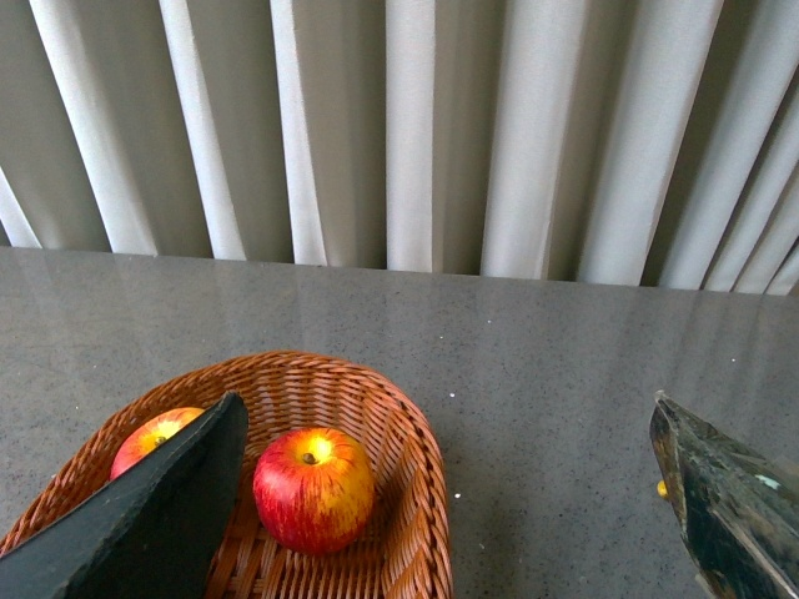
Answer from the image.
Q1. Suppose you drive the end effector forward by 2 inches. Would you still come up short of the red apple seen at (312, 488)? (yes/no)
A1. yes

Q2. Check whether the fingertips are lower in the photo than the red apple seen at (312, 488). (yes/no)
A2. no

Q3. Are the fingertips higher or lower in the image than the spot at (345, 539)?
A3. higher

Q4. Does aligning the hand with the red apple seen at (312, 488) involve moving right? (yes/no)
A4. no

